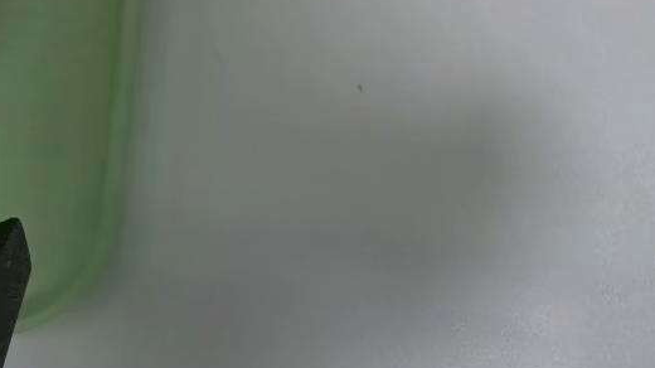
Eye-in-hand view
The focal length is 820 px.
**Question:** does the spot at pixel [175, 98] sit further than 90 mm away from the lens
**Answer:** Yep

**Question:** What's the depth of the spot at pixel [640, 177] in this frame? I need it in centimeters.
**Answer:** 20.6

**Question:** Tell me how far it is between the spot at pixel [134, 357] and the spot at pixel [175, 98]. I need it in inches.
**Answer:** 2.7

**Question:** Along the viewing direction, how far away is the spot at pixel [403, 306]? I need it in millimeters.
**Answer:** 209

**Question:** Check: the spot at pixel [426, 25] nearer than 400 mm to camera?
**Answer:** Yep

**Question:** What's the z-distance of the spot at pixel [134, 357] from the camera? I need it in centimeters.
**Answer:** 21.2

